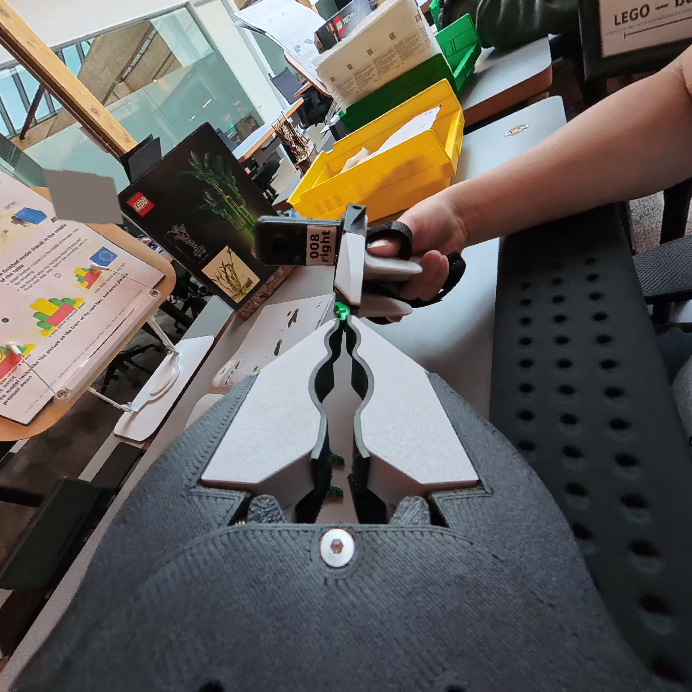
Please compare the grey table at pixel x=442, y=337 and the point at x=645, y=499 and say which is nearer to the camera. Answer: The point at x=645, y=499 is in front.
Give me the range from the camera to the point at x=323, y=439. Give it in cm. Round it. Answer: Close to 7 centimetres.
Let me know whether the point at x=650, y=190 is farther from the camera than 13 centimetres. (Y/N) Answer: Y.
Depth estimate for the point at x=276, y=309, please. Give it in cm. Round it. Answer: It's about 53 centimetres away.
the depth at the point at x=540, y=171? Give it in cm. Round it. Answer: 26 centimetres or so.
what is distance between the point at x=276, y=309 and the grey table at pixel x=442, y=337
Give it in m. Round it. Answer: roughly 0.33 metres
